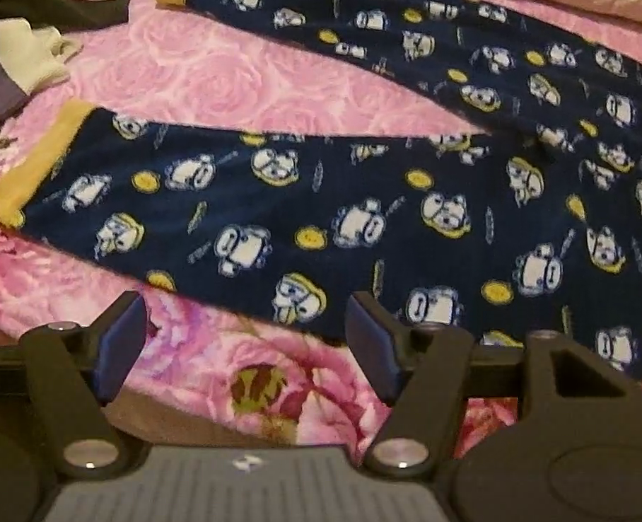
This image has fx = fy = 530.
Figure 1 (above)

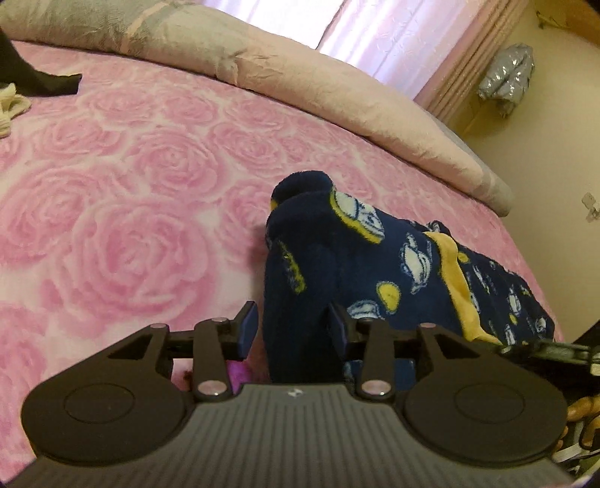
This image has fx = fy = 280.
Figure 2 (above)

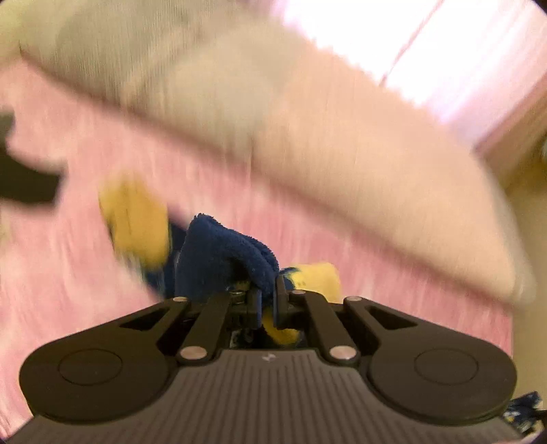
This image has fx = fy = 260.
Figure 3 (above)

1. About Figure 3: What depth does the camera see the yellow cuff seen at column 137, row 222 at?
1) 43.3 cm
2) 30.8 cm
2
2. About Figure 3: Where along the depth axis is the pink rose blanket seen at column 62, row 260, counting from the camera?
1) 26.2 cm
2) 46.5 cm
1
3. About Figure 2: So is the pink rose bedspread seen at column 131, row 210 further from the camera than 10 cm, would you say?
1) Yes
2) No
1
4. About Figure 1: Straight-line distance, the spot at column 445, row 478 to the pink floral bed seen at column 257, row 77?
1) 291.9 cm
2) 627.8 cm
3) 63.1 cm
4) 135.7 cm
3
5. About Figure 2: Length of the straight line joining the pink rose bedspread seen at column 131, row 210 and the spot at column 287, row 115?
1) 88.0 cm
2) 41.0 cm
2
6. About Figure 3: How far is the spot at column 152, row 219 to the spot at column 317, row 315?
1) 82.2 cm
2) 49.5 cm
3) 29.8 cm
3
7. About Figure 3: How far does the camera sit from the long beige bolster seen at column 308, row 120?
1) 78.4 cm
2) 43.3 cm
2
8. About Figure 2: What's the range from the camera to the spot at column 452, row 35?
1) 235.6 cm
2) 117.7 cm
2
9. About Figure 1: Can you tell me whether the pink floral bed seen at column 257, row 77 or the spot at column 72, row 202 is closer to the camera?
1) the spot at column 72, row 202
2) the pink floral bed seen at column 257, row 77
1
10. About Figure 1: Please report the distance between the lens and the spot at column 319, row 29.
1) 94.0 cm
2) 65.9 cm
2
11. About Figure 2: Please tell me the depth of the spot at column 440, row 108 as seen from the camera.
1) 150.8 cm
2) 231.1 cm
1
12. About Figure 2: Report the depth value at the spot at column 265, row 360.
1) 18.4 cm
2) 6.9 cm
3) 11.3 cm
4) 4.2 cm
1
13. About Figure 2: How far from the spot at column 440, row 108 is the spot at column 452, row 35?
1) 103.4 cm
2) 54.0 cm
2
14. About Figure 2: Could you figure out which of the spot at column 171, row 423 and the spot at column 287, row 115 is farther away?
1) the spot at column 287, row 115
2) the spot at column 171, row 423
1
